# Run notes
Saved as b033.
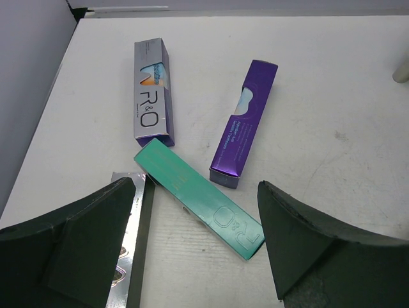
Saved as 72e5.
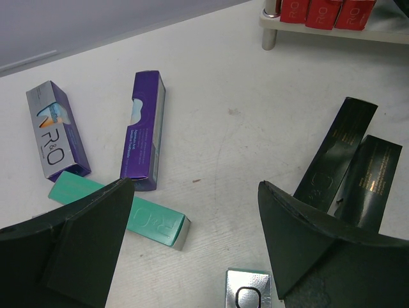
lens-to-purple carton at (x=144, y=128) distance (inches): 14.1
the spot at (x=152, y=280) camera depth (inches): 12.3
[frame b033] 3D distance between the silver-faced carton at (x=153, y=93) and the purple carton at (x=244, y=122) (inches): 5.6
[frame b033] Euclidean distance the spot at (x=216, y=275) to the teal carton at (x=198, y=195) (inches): 3.9
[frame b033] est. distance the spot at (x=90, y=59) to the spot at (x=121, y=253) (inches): 14.4
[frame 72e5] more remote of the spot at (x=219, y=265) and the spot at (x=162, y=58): spot at (x=162, y=58)
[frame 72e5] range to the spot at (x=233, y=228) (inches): 12.9
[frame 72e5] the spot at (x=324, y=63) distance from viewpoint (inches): 16.9
